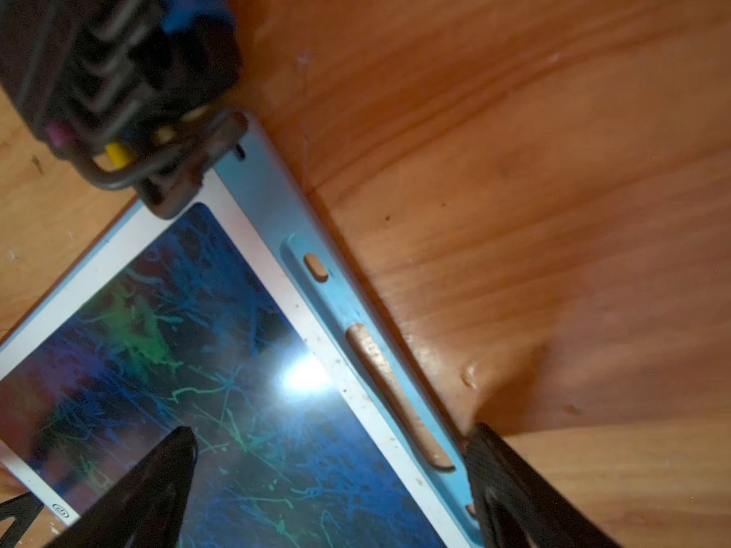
How much is the distance from the dark scribbled screen seen at 196,370 to pixel 464,25?
Answer:
That's roughly 12.8 cm.
Depth to pixel 454,214, please.
Answer:
Approximately 7.6 cm.
The dark scribbled screen seen at 196,370 vs the blue holder groove seen at 343,303: is the first one nearer the camera? Answer yes or no.
Answer:
no
Tell me which of pixel 464,25 and pixel 371,460 is more distant from the lens.
Answer:
Farther: pixel 371,460
